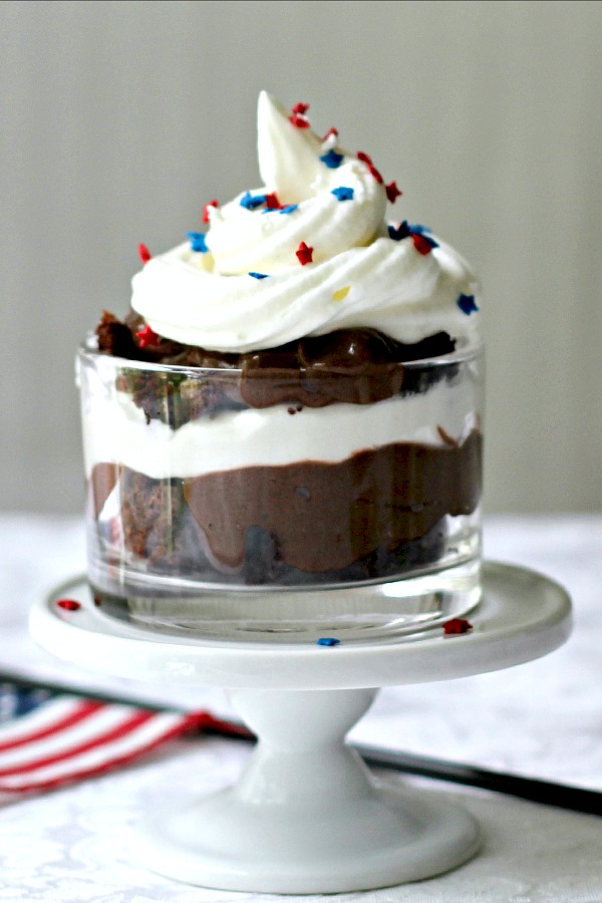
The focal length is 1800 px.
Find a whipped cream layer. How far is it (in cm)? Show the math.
Location: (262, 428)
Edges: (84, 443), (476, 419)
Size in the image = sqrt((476 - 84)^2 + (443 - 419)^2) = 393 px
Real size: about 8.5 cm
Depth = focal length * real size / size in the image = 1800 * 8.5 / 393 = 38.9 cm
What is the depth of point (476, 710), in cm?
52.9
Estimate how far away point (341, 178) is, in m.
0.419
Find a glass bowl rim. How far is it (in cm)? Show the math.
Location: (125, 362)
Edges: (80, 359), (481, 356)
Size in the image = sqrt((481 - 80)^2 + (359 - 356)^2) = 401 px
Real size: about 9.0 cm
Depth = focal length * real size / size in the image = 1800 * 9.0 / 401 = 40.4 cm
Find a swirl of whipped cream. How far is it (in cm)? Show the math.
Location: (312, 288)
Edges: (134, 276), (460, 258)
Size in the image = sqrt((460 - 134)^2 + (276 - 258)^2) = 326 px
Real size: about 7.3 cm
Depth = focal length * real size / size in the image = 1800 * 7.3 / 326 = 40.3 cm
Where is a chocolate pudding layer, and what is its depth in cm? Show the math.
Location: (296, 515)
Edges: (100, 530), (477, 503)
Size in the image = sqrt((477 - 100)^2 + (530 - 503)^2) = 378 px
Real size: about 8.2 cm
Depth = focal length * real size / size in the image = 1800 * 8.2 / 378 = 39.0 cm
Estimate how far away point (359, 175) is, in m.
0.419
